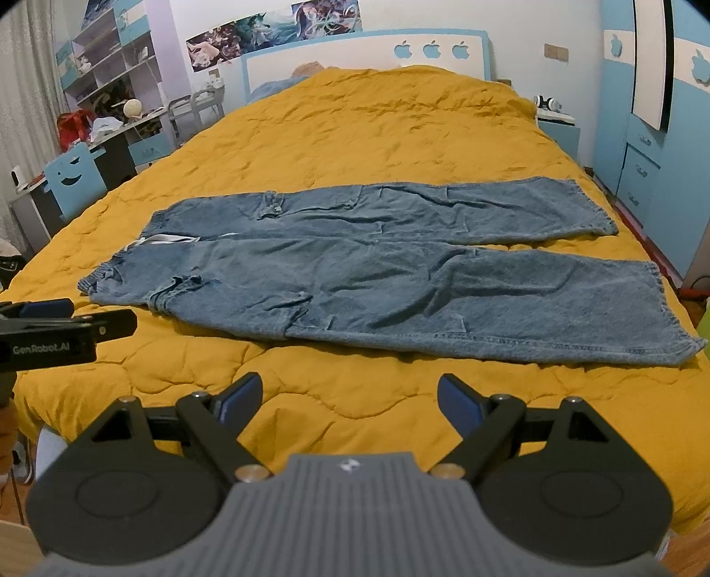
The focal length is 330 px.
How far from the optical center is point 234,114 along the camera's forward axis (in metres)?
1.407

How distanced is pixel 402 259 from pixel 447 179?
0.373 meters

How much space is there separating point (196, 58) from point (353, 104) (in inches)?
65.48

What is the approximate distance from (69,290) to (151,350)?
44.7 centimetres

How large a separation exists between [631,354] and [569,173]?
2.030 feet

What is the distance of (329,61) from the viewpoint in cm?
176.1

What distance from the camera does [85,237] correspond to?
2.381 ft

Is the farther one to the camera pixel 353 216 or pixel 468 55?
pixel 468 55

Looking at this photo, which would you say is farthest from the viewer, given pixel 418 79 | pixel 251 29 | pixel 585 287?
pixel 251 29

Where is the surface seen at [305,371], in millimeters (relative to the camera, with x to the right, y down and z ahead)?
(-42, 65, 294)

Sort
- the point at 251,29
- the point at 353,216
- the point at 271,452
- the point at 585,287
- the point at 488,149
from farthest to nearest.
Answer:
1. the point at 251,29
2. the point at 488,149
3. the point at 353,216
4. the point at 585,287
5. the point at 271,452

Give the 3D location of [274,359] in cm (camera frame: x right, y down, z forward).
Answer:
(-7.5, 5.8, 31.0)

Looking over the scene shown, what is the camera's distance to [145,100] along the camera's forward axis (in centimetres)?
204.1

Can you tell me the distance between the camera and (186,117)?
1.905 metres

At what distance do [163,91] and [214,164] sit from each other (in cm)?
167.3

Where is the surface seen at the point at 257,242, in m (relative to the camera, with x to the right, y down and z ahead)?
(-0.143, -0.087, 0.484)

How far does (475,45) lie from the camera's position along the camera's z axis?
1.495 meters

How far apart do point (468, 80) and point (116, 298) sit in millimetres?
1692

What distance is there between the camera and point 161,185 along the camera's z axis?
931 mm

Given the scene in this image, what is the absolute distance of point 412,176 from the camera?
716 millimetres

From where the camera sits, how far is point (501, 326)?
0.320 meters

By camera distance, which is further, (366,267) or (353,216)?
(353,216)

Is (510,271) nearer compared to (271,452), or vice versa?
(271,452)
